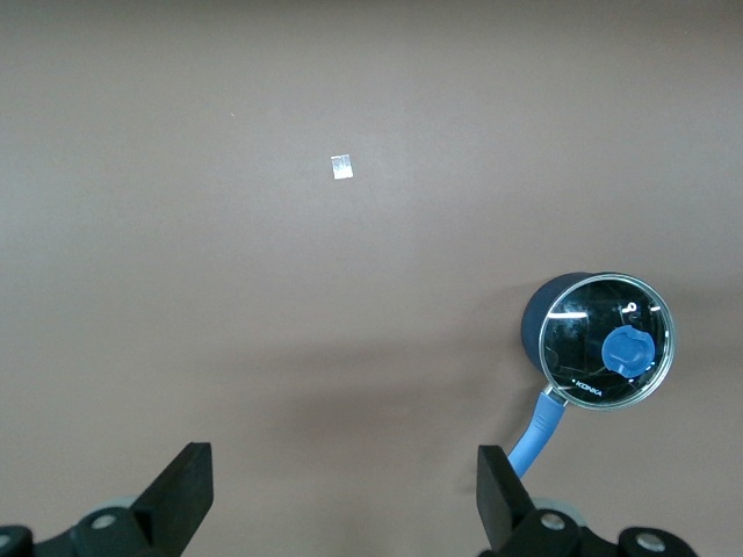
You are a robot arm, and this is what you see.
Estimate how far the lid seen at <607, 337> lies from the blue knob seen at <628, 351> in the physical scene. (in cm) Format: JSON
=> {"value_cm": 3}
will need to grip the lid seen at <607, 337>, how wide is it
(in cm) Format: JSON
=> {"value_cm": 17}
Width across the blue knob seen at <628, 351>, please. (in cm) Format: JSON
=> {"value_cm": 6}
